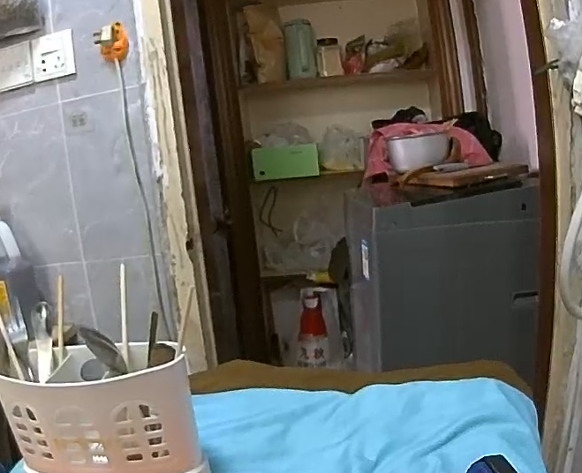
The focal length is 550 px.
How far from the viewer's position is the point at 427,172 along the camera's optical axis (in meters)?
1.460

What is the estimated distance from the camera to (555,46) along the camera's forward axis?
0.824 m

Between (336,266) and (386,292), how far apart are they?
0.602 meters

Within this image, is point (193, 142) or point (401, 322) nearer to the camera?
point (193, 142)

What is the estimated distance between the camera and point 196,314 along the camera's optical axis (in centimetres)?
96.2

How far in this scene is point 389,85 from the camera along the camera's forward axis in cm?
214.8

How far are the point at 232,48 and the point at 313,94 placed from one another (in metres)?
0.378

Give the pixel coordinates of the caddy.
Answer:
[102,418]

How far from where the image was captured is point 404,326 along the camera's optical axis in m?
1.295

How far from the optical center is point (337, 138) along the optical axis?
2.175 m

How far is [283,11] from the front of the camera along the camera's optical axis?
6.984 feet

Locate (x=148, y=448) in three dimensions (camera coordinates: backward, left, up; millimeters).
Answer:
(-414, 116, -175)

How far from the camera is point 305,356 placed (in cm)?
187.5

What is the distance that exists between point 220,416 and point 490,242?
0.937 metres

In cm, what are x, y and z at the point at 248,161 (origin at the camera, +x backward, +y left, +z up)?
(-208.7, 16.0, 28.9)

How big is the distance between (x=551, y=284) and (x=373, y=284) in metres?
0.469

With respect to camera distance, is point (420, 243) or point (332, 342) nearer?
point (420, 243)

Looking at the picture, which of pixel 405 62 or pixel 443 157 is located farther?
pixel 405 62
